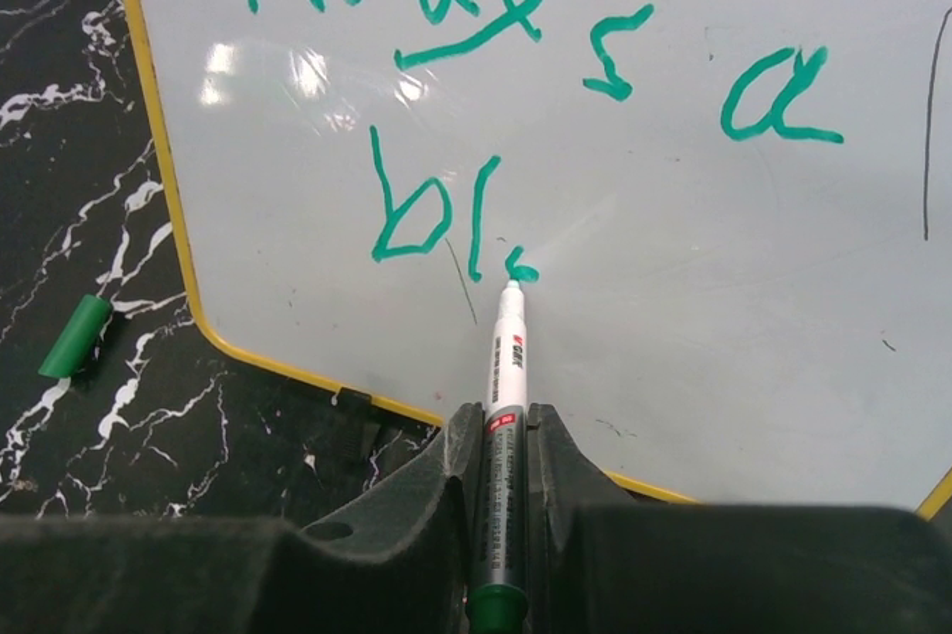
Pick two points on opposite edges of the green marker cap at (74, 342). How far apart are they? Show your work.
Physical size ≈ 4.1 cm
Endpoints: (53, 378), (101, 300)
Size in pixels = √((101 - 53)² + (378 - 300)²) = 92 px
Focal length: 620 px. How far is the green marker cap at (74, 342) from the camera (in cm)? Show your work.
Depth = focal length × physical size / size in pixels = 620 × 4.1 / 92 = 27.6 cm
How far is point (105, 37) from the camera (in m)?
0.366
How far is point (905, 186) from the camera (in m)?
0.155
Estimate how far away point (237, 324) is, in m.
0.257
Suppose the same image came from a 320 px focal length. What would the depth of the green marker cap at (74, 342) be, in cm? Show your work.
Depth = focal length × physical size / size in pixels = 320 × 4.1 / 92 = 14.3 cm
